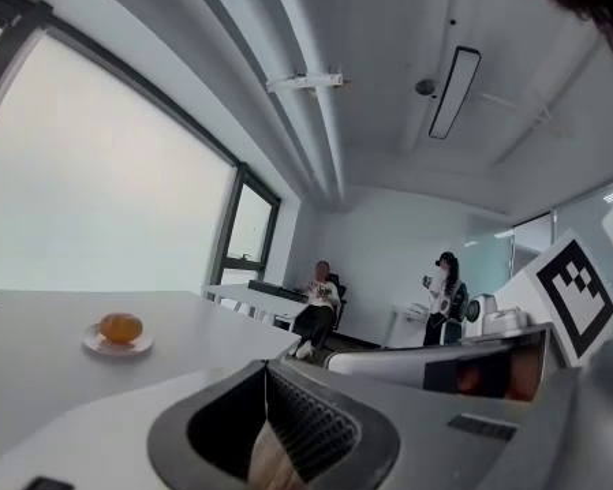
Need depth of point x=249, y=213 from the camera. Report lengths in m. About 2.015 m
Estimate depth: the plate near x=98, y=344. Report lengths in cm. About 24.5 cm
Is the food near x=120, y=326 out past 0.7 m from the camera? No
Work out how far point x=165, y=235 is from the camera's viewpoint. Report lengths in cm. About 110.6 cm
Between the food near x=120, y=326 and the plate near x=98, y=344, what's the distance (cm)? About 6.2 cm
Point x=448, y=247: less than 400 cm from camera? Yes
